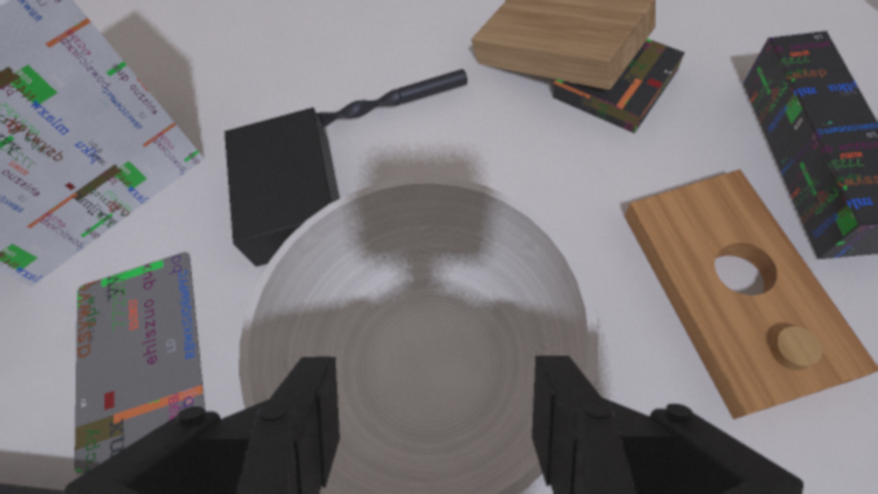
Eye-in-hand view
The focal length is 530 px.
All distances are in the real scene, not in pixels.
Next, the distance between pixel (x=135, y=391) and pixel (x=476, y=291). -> 0.149 metres
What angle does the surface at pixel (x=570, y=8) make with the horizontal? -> 15°
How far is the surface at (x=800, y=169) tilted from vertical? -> 0°
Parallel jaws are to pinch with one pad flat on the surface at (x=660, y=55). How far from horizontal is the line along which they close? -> 90°
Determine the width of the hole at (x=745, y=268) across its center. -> 0.023 metres
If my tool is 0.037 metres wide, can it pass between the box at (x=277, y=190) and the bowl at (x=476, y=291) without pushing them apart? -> No
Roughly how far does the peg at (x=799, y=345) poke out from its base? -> 0.006 metres
